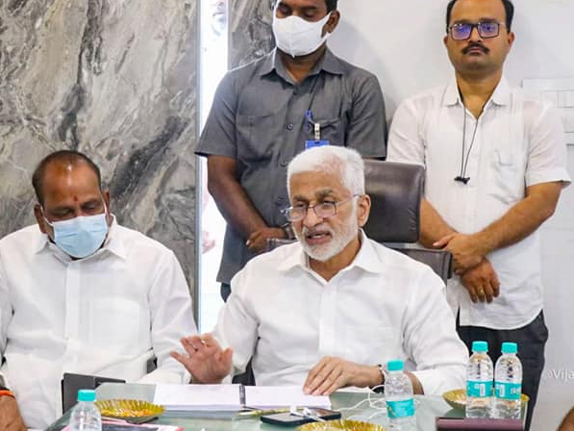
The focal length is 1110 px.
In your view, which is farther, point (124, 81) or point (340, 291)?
point (124, 81)

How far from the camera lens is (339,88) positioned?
13.5ft

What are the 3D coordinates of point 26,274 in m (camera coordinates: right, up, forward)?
(-0.83, -0.19, 3.55)

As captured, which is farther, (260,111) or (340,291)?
(260,111)

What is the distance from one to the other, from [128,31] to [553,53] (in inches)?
68.5

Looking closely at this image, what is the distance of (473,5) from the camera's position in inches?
160

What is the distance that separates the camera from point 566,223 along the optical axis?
14.1ft

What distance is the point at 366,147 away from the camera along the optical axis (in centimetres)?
407

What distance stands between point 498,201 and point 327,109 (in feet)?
2.32

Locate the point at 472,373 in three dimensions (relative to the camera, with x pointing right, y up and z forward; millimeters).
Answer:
(441, -376, 2643)

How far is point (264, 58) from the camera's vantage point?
13.8 feet

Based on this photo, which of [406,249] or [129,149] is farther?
[129,149]

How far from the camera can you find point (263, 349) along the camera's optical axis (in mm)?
3371

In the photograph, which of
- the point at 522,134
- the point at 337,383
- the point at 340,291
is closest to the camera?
the point at 337,383

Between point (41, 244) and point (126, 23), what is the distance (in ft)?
4.70

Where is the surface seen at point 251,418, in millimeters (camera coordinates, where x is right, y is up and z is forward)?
(-82, -467, 2559)

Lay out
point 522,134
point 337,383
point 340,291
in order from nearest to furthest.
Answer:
point 337,383
point 340,291
point 522,134

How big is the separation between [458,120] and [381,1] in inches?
24.5

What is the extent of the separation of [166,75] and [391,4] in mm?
989

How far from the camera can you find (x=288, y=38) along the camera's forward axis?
405 centimetres

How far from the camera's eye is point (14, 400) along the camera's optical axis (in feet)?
10.4

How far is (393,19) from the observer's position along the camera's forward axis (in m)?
4.38

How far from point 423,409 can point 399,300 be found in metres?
0.66
